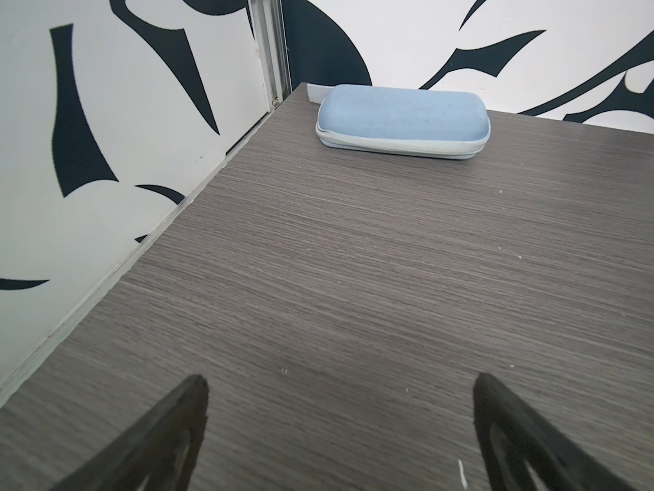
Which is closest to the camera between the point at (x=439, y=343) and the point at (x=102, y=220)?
point at (x=439, y=343)
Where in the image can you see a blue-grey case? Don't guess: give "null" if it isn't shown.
(x=402, y=117)
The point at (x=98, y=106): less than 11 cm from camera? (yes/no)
no
